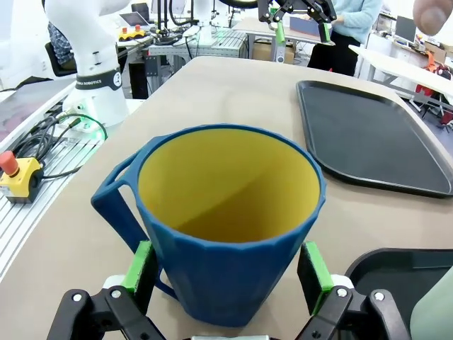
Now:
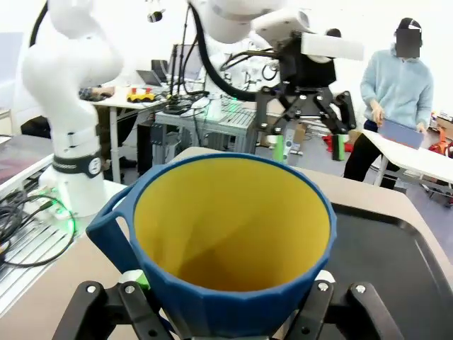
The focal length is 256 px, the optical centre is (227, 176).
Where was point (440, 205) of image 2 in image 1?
[433, 125]
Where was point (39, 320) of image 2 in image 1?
[109, 168]
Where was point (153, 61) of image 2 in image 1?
[133, 5]
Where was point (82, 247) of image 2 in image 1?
[132, 120]
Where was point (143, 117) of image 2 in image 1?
[132, 57]
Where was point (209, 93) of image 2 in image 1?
[198, 21]
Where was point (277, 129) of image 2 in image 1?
[276, 18]
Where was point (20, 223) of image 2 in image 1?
[52, 144]
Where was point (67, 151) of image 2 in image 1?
[93, 69]
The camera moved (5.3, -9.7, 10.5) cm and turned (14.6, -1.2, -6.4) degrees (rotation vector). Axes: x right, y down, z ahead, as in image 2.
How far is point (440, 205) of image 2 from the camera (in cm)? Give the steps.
Match in image 1: (433, 125)
Lens distortion: too large to triangulate
Estimated depth: about 257.6 cm
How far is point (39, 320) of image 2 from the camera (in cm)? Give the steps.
Match in image 1: (109, 168)
Lens distortion: too large to triangulate
Estimated depth: about 17.7 cm
